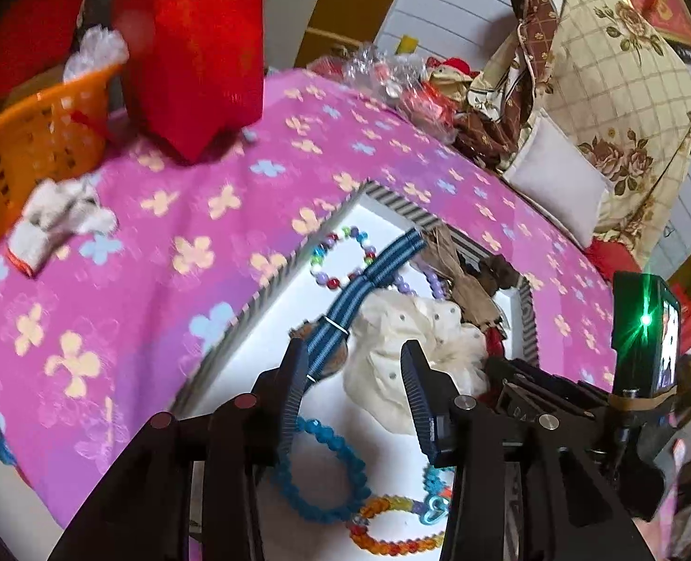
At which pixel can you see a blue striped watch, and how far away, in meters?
(357,296), 0.213 meters

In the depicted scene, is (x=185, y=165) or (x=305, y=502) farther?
(x=185, y=165)

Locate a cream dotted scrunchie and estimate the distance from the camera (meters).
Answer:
(378,348), 0.179 meters

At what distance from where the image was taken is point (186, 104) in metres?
0.212

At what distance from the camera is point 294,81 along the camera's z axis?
1.680 ft

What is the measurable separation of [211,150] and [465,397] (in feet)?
1.150

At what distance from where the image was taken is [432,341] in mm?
195

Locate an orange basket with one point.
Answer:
[32,132]

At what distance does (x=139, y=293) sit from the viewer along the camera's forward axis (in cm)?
17.3

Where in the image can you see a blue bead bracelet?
[319, 475]

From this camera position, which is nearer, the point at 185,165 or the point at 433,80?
the point at 185,165

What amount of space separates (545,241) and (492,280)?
14.88 inches

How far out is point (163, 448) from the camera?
0.054 metres

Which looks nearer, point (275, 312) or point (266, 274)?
point (275, 312)

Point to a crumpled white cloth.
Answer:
(60, 217)

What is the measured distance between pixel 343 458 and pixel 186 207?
245 millimetres

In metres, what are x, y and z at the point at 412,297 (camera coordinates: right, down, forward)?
(0.054, 0.014, 0.228)

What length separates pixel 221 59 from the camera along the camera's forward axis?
192 mm

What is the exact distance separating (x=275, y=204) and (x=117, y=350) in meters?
0.202

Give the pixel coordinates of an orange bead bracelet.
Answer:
[394, 547]

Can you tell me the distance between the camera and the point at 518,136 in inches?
30.04

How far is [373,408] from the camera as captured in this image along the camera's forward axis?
177 millimetres

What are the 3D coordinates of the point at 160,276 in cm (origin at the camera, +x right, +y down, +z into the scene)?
(-14.1, -0.3, 18.8)
